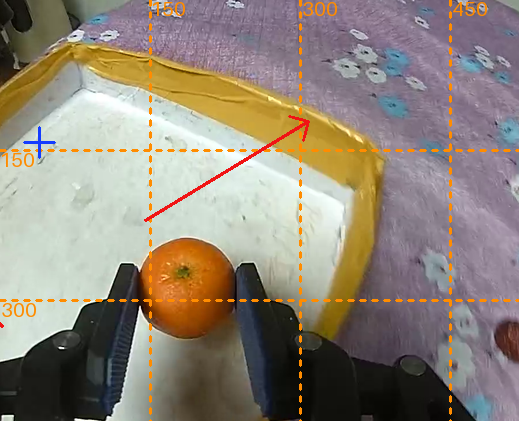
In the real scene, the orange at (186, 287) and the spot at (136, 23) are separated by 26.1 cm, point to point.
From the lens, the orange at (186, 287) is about 10.1 cm away.
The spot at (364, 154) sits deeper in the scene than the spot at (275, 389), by 8.3 cm.
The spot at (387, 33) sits 28.3 cm from the camera.
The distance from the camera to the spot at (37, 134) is 19.9 cm.
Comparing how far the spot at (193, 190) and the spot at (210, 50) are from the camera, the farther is the spot at (210, 50).
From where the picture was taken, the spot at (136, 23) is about 26.6 cm away.
